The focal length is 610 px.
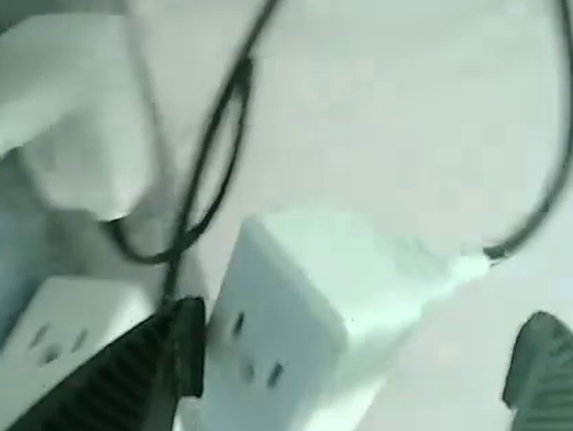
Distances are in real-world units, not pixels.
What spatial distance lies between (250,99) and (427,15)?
0.07 meters

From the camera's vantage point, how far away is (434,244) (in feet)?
0.79

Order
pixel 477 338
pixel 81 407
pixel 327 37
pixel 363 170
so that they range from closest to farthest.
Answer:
pixel 81 407 < pixel 327 37 < pixel 363 170 < pixel 477 338

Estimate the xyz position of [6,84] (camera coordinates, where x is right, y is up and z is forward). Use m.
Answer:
(-0.061, 0.028, 0.131)

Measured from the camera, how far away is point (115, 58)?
0.466 ft

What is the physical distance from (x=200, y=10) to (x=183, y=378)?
0.13 metres

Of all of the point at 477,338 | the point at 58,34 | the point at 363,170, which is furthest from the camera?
the point at 477,338

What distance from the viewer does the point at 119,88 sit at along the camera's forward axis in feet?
0.47

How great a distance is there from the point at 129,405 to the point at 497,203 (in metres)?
0.16

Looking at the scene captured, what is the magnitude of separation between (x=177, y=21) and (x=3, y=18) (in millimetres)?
70

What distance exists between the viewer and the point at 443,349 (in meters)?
0.28

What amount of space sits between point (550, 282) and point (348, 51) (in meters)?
0.12

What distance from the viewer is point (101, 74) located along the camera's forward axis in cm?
13.9

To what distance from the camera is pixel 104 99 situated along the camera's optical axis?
14.2 centimetres

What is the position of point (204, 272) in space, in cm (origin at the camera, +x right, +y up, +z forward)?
(-3.7, -2.6, 28.0)

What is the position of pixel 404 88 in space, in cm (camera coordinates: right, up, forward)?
(3.8, 4.2, 20.2)

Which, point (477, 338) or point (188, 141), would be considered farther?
point (477, 338)

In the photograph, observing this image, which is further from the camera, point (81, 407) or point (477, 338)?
point (477, 338)

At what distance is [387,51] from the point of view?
0.20m

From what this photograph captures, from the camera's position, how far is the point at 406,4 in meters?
0.18

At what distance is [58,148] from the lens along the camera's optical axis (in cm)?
14.8

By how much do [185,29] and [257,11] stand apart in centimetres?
2.7

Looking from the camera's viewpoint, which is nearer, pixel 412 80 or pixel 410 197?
pixel 412 80
